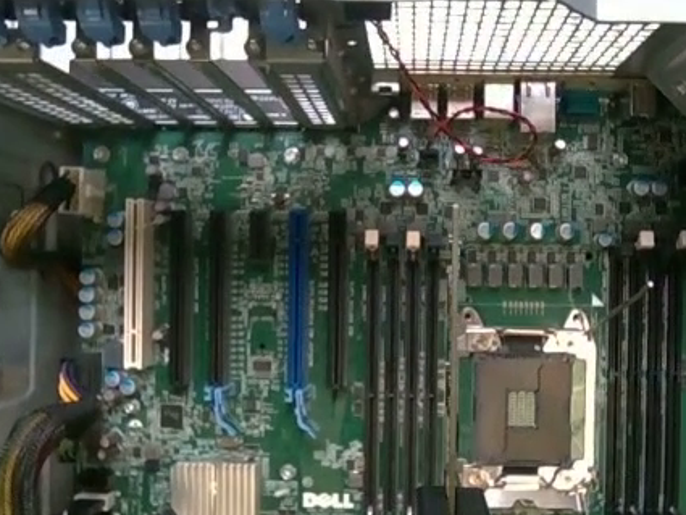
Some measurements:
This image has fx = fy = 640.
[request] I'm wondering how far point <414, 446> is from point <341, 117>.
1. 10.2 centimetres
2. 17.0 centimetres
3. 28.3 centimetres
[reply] 2
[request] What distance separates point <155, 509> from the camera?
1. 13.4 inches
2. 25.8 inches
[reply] 1
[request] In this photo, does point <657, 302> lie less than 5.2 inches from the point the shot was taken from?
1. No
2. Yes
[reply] 1
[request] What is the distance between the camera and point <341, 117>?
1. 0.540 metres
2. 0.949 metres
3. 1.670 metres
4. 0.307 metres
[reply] 4
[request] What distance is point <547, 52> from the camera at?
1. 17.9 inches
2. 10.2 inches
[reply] 2
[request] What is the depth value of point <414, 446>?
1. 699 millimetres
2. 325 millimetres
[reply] 2
